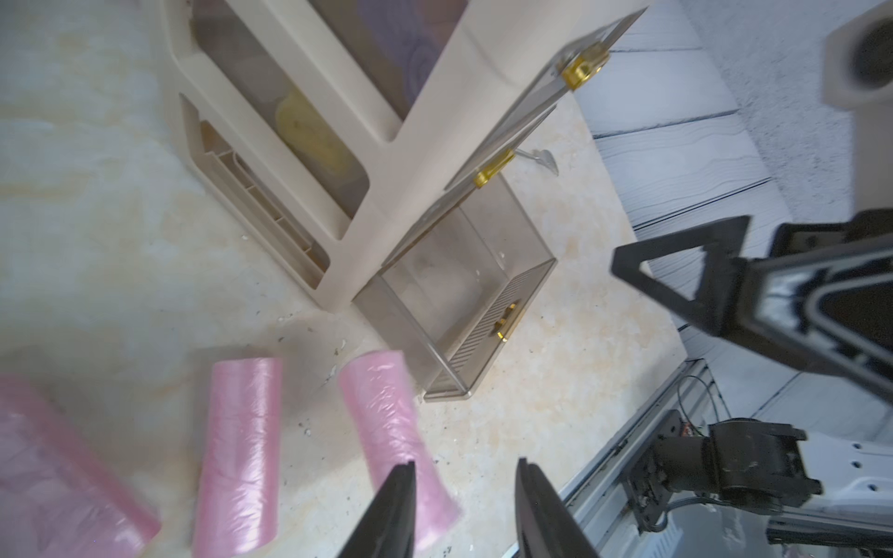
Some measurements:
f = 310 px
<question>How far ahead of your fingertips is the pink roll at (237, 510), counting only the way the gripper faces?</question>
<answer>0.040 m</answer>
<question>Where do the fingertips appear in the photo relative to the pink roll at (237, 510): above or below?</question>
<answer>above</answer>
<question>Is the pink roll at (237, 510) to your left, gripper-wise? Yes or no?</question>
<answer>yes</answer>
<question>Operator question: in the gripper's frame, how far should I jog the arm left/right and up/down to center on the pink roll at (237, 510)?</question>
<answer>left 0.120 m; down 0.087 m</answer>
